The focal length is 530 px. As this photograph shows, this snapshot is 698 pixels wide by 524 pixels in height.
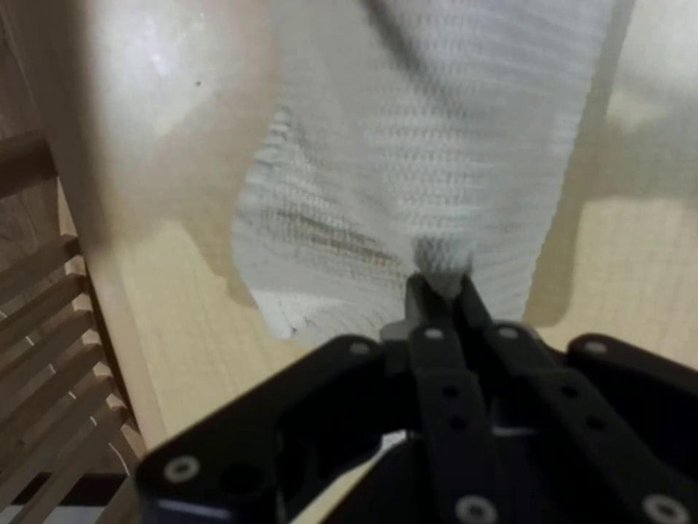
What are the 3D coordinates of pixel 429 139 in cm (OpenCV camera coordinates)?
(2.3, -3.5, 15.1)

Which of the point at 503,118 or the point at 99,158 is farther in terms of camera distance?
the point at 99,158

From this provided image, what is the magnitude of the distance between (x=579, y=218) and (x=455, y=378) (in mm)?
198

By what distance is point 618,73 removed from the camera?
240 mm

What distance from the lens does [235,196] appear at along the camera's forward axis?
11.04 inches

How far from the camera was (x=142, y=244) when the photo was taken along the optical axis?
0.301 metres

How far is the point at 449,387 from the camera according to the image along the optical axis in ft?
0.329

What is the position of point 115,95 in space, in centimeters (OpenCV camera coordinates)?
(-11.6, -8.2, 26.4)

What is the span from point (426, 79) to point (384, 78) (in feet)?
0.039

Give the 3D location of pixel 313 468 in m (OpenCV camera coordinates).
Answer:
(-0.007, 0.042, 0.109)

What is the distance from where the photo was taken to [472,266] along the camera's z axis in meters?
0.162

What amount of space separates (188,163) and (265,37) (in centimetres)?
7.5

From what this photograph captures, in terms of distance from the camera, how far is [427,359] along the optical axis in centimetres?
11.8

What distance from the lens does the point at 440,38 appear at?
0.469 ft

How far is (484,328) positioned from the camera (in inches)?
5.32

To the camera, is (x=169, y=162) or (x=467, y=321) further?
(x=169, y=162)

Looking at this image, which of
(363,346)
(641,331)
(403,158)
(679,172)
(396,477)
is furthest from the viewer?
(641,331)

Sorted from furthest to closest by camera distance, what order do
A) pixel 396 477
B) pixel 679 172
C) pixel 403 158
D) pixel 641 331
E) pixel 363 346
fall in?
pixel 641 331 > pixel 679 172 > pixel 403 158 > pixel 363 346 > pixel 396 477

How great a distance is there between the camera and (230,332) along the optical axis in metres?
0.321

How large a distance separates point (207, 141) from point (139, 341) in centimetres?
14.1

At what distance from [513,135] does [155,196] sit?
0.199 m

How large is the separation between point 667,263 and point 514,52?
0.183m

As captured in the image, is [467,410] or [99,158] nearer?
[467,410]
